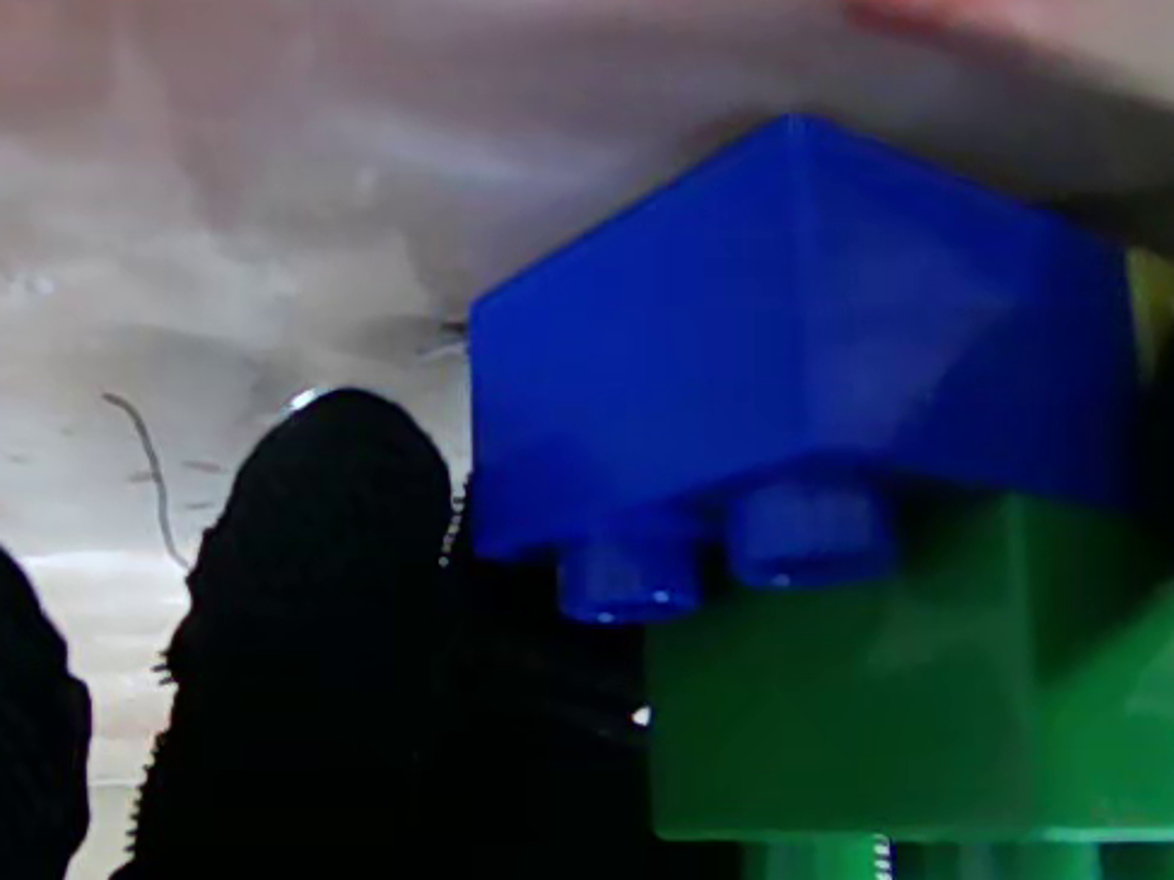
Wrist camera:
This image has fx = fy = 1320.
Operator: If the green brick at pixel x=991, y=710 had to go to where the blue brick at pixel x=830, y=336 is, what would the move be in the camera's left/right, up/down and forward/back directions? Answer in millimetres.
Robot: left by 10 millimeters, up by 20 millimeters, back by 5 millimeters
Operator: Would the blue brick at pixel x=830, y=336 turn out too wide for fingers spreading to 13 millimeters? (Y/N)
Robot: Y
